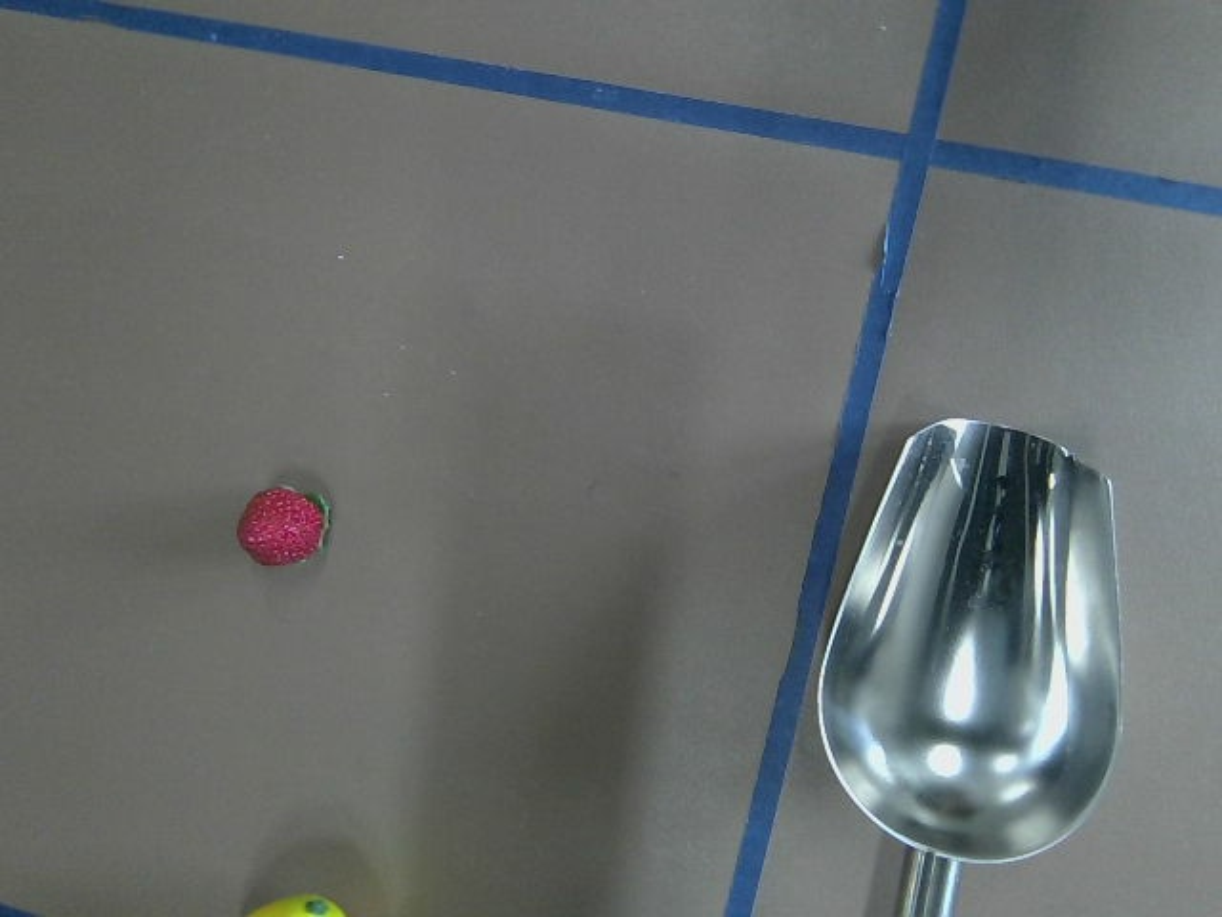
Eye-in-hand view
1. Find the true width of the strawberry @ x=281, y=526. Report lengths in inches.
1.2 in
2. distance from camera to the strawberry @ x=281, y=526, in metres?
0.340 m
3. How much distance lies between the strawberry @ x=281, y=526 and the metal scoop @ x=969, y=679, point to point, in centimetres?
25.9 cm
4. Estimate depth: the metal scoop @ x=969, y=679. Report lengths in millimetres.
309 mm
